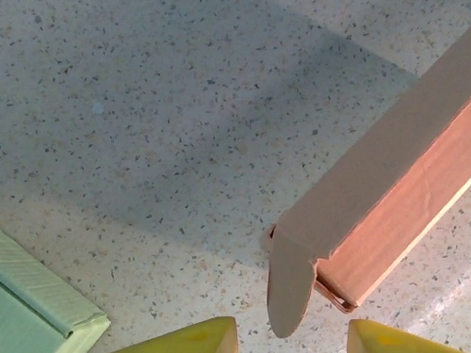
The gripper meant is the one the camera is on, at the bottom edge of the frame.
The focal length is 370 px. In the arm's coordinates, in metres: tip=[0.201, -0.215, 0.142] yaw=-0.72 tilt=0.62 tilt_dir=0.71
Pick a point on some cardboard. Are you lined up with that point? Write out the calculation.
Cardboard: pixel (43, 326)
Going straight down, the gripper lands at: (272, 290)
Gap right in the image ≈ -0.111 m
Gap up in the image ≈ -0.015 m
Image right, in the arm's axes = (cos(yaw), sin(yaw)) = (cos(-0.72), sin(-0.72)) = (0.752, -0.659)
Image up, in the arm's axes = (-sin(yaw), cos(yaw)) = (0.659, 0.752)
Move = gap right × image right + gap up × image up = -0.111 × (0.752, -0.659) + (-0.015) × (0.659, 0.752) = (-0.093, 0.062) m
Target = tip + move = (0.201, -0.215) + (-0.093, 0.062) = (0.108, -0.153) m
Distance to move = √((-0.093)² + 0.062²) = 0.112 m
Lined up (within 0.02 m)? 0.112 ≥ 0.02, so no
